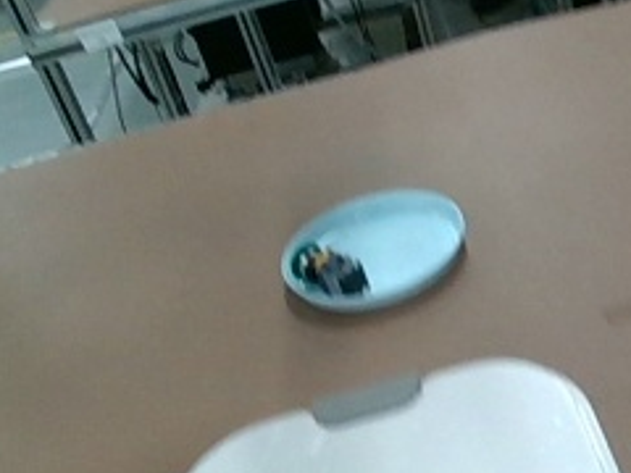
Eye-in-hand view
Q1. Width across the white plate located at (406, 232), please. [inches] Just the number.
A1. 7.1

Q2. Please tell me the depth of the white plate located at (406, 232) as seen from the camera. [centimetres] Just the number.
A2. 101.2

